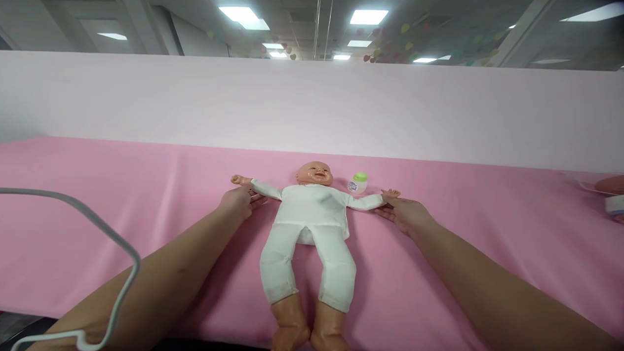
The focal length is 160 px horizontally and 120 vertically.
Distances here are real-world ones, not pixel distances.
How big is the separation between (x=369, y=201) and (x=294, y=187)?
20.5 centimetres

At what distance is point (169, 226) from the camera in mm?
350

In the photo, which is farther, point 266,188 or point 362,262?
point 266,188

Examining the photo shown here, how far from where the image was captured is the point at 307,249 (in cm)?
32.3

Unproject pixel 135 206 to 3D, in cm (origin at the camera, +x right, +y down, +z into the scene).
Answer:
(-47.6, 11.3, 39.2)

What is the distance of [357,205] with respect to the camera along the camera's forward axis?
42.1 cm

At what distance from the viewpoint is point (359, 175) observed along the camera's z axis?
0.477 m

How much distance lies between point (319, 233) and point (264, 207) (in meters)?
0.191

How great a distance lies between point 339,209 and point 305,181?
5.30 inches

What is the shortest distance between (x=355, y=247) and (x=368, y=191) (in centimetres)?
28.5

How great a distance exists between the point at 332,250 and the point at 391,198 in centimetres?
21.3

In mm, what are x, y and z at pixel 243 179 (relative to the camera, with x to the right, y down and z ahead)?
(-192, 16, 429)

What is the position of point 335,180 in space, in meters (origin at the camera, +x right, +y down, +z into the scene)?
(0.080, 0.026, 0.567)

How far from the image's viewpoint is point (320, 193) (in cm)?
39.7

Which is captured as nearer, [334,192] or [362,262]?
[362,262]

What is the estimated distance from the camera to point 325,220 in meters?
0.330

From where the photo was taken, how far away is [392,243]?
348 mm

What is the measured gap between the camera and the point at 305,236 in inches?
12.41

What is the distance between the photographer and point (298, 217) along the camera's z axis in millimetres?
332

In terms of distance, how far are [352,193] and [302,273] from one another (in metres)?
0.309
